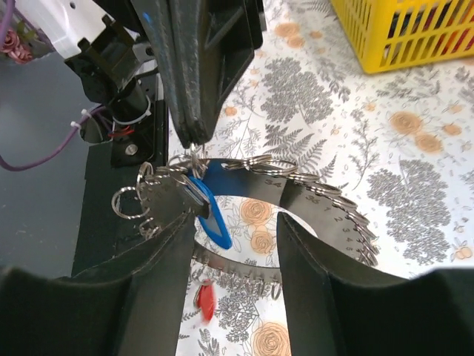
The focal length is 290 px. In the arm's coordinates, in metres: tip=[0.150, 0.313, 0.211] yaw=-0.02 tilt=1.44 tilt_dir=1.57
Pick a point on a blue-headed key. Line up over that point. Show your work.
Blue-headed key: at (212, 216)
Spot straight below the gripper: (264, 295)
Offset right in the picture ≈ -0.013 m
Offset up in the picture ≈ 0.003 m
Picture right, in the arm's axes = (cos(yaw), sin(yaw)) = (cos(-0.02), sin(-0.02)) = (1.000, -0.020)
Picture up, in the arm's axes = (-sin(yaw), cos(yaw)) = (0.020, 1.000)
Move = offset right · picture right + offset up · picture up = -0.013 · (1.000, -0.020) + 0.003 · (0.020, 1.000) = (-0.013, 0.003) m
Goal = tip + move = (0.150, 0.313) + (-0.013, 0.003) = (0.137, 0.316) m
Distance to move = √((-0.013)² + 0.003²) = 0.013 m
Already lined up (within 0.02 m)? 0.013 < 0.02, so yes
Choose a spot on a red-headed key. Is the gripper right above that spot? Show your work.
Red-headed key: at (205, 297)
Spot straight below the gripper: (264, 295)
Offset right in the picture ≈ -0.064 m
Offset up in the picture ≈ -0.002 m
Picture right, in the arm's axes = (cos(yaw), sin(yaw)) = (cos(-0.02), sin(-0.02)) = (1.000, -0.020)
Picture up, in the arm's axes = (-sin(yaw), cos(yaw)) = (0.020, 1.000)
Move = offset right · picture right + offset up · picture up = -0.064 · (1.000, -0.020) + (-0.002) · (0.020, 1.000) = (-0.064, -0.001) m
Goal = tip + move = (0.150, 0.313) + (-0.064, -0.001) = (0.086, 0.312) m
Distance to move = √((-0.064)² + (-0.001)²) = 0.064 m
Lined up (within 0.02 m)? 0.064 ≥ 0.02, so no
